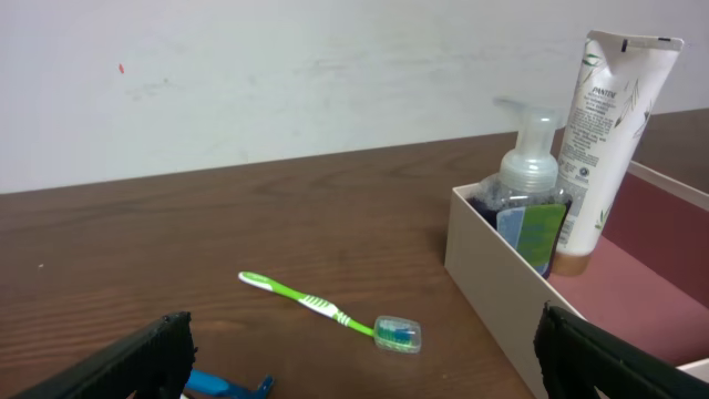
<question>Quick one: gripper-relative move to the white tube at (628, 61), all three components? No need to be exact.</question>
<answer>19 cm to the right; 5 cm up; 20 cm forward</answer>
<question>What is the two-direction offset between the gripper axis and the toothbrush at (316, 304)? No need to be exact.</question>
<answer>4 cm to the left; 15 cm down</answer>
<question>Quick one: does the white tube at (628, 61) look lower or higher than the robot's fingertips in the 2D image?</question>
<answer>higher</answer>
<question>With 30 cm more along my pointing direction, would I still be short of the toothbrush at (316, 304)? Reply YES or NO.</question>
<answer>NO</answer>
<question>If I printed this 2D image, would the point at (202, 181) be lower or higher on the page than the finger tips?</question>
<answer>higher</answer>
